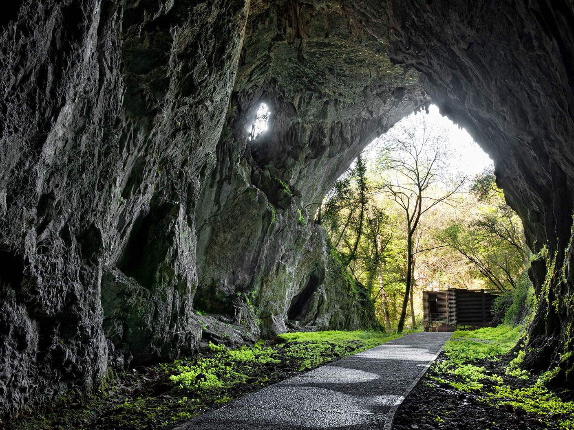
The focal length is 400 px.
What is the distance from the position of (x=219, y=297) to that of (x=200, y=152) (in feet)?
14.8

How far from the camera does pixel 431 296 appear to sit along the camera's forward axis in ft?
89.4

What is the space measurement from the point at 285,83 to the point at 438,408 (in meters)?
13.3

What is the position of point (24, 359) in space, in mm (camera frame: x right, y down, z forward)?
(-2704, 1494, 4007)

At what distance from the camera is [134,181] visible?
688 cm

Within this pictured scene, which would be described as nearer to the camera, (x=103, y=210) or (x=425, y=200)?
(x=103, y=210)

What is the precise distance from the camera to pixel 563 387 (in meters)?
5.42

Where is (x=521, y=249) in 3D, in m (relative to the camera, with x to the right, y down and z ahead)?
(12.47, 1.86, 21.22)

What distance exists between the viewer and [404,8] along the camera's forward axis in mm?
9641

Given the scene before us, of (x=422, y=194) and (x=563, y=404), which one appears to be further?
(x=422, y=194)

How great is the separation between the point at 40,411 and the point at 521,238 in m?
23.1

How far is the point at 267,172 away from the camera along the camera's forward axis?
1561cm

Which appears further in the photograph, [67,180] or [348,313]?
[348,313]

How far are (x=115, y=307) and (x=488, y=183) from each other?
1742 centimetres

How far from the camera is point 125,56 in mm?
6197

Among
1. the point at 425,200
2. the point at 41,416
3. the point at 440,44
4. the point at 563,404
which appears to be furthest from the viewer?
the point at 425,200

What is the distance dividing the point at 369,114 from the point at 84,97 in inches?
597

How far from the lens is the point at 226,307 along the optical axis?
11.9 meters

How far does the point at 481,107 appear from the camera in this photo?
974 cm

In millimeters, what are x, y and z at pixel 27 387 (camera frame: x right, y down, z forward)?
(-2652, 1768, 3960)

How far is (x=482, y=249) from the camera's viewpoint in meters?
23.4

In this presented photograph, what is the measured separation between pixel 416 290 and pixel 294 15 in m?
31.7

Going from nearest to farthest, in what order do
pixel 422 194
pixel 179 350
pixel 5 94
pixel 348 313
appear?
pixel 5 94 → pixel 179 350 → pixel 348 313 → pixel 422 194
